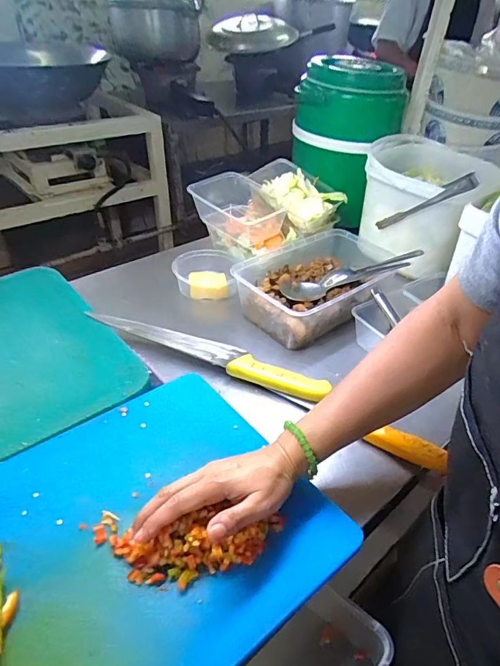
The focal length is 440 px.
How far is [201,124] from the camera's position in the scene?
184.5 centimetres

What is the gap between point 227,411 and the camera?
1.713 feet

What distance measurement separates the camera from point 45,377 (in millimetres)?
554

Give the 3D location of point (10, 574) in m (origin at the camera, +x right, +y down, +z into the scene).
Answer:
(-0.204, 0.209, 0.371)

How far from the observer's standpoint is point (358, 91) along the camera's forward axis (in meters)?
0.82

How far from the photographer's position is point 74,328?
2.061 feet

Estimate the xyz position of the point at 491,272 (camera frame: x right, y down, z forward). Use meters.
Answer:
(0.181, -0.044, 0.322)

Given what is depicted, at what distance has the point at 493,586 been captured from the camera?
21.6 centimetres

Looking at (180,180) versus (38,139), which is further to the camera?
(180,180)

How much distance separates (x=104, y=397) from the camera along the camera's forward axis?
0.53 m

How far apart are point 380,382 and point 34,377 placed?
0.41 m

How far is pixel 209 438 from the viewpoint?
493 mm

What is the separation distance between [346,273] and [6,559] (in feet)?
1.87

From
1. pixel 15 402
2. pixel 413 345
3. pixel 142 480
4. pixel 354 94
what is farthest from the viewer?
pixel 354 94

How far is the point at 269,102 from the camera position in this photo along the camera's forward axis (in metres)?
2.17

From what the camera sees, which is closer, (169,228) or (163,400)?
(163,400)

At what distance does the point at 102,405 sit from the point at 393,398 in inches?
12.96

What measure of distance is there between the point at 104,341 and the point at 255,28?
212.7cm

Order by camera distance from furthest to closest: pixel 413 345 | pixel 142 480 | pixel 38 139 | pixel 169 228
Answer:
pixel 169 228 → pixel 38 139 → pixel 142 480 → pixel 413 345

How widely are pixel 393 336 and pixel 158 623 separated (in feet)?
1.06

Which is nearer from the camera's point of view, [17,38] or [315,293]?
[315,293]

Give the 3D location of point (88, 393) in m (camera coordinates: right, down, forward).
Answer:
(-0.191, 0.075, 0.535)

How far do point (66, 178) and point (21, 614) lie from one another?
173.0 centimetres
